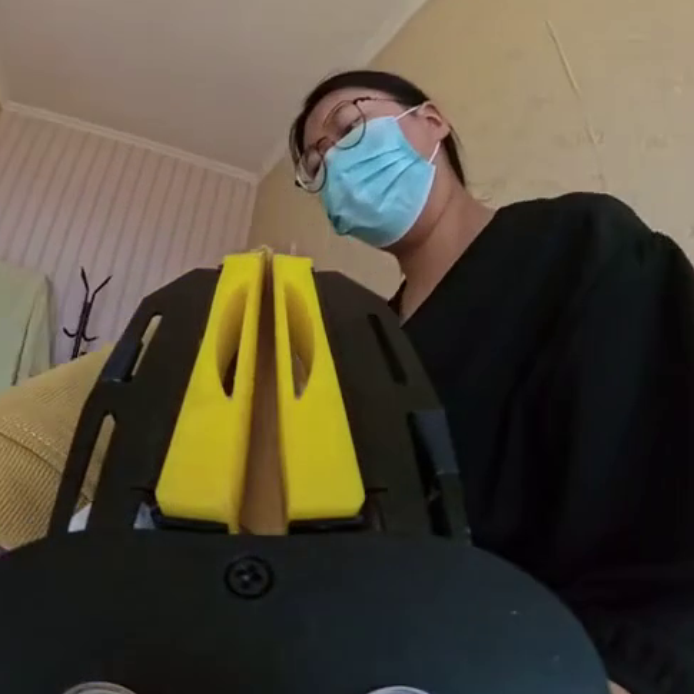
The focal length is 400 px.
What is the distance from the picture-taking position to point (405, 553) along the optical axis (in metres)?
0.060

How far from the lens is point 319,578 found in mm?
55

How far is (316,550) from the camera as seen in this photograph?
58 millimetres

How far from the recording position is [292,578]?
5.4cm

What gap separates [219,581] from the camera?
2.05 inches

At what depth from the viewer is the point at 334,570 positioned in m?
0.056
